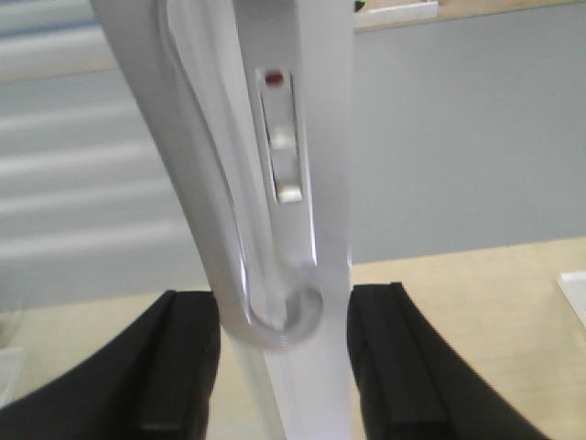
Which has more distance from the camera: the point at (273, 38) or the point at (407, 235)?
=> The point at (407, 235), I'd say.
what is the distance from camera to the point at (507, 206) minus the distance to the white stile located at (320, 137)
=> It's 49.7in farther away.
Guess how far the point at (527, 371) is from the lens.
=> About 40.8in from the camera.
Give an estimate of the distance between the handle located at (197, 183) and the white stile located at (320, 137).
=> approx 1.7in
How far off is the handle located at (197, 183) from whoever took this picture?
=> Close to 5.7in.
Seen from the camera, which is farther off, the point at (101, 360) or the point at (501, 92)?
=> Looks like the point at (501, 92).
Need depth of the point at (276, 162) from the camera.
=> 6.2in.
